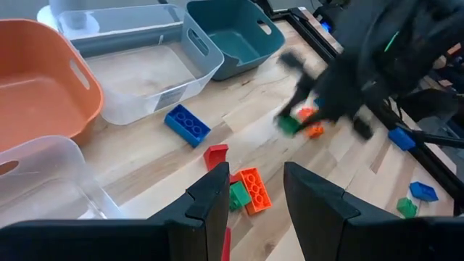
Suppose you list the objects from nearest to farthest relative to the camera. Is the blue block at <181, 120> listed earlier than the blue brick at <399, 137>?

yes

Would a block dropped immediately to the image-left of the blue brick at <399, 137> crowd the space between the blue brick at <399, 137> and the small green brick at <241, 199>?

yes

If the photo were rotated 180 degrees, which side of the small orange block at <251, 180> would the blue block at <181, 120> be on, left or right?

right

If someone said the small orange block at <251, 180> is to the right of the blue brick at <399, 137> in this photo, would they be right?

no

